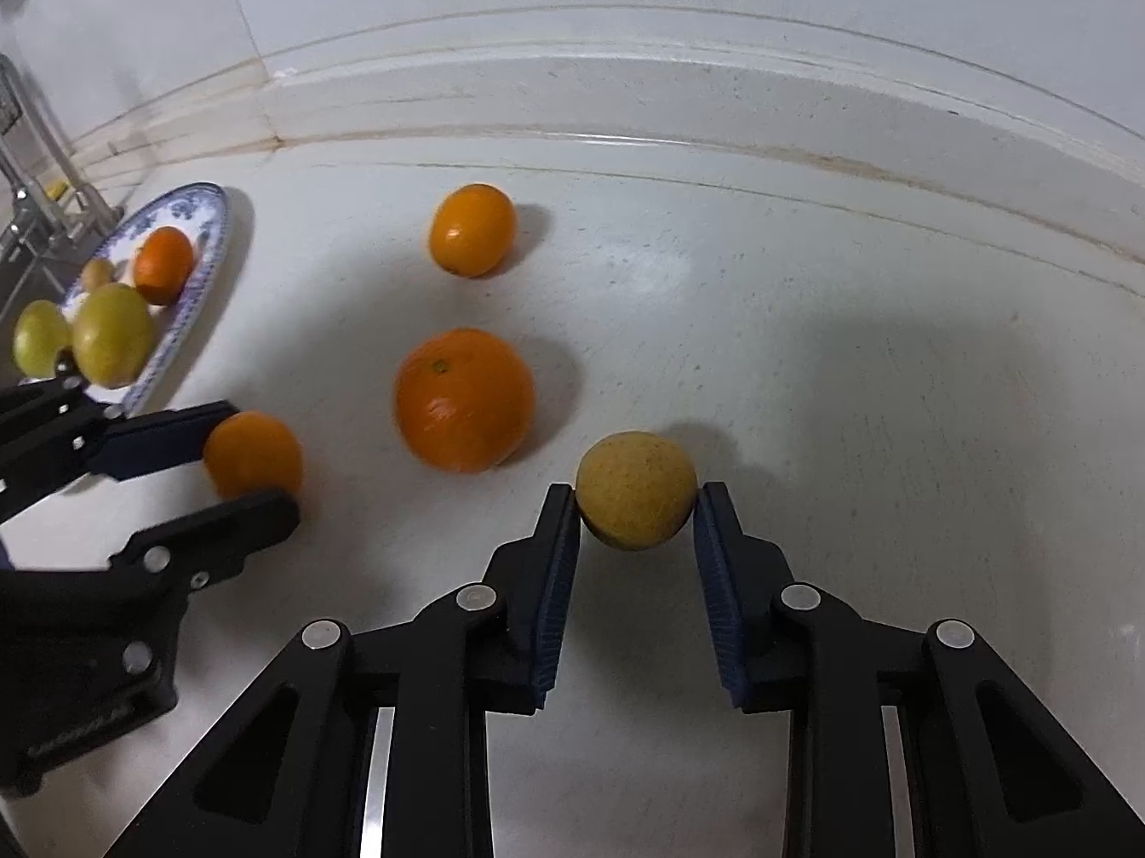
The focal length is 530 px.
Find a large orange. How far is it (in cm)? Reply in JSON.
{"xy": [465, 388], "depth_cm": 12.4}
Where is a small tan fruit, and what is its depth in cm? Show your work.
Location: (635, 480)
Opposite edges: (575, 490), (696, 490)
Apparent size = 696 − 575 = 121 px
Physical size ≈ 2.6 cm
Depth = focal length × physical size ÷ apparent size = 530 × 2.6 ÷ 121 = 11.4 cm
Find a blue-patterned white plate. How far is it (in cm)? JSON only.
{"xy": [195, 208], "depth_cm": 22.9}
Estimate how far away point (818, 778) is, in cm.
4.3
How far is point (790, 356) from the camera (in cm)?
16.4
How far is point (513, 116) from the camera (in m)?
0.234
